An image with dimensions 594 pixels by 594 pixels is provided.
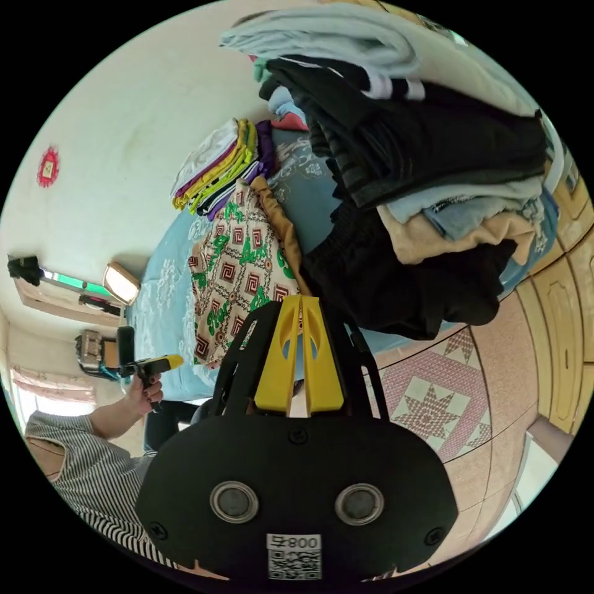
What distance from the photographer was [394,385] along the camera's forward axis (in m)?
0.71

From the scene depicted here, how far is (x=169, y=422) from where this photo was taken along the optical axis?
0.66 m

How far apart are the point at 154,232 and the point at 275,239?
1328 mm

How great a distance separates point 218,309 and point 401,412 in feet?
3.03

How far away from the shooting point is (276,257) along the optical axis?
1.096ft

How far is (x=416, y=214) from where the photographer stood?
17.7cm

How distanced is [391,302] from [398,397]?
2.481 feet

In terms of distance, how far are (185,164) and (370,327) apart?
0.83 metres

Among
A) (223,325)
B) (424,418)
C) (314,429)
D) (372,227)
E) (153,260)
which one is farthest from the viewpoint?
(153,260)

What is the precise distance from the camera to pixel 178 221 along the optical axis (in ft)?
3.10

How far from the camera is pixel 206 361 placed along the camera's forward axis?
389 mm

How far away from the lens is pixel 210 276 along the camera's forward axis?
0.45 meters

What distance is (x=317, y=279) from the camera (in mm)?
287

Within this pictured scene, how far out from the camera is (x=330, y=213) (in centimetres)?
37.0

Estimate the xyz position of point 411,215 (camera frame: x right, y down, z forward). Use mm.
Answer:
(145, -110, 180)

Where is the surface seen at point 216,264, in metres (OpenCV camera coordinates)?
(-0.234, -0.102, 0.448)

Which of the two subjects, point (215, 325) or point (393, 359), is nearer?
point (215, 325)

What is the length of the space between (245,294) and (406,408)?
2.920 ft

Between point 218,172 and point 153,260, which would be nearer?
point 218,172

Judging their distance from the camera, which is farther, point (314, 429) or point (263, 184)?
point (263, 184)

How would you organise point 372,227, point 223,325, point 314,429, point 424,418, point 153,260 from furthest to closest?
1. point 153,260
2. point 424,418
3. point 223,325
4. point 372,227
5. point 314,429

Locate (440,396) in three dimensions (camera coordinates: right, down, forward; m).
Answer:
(0.675, 0.459, 0.580)
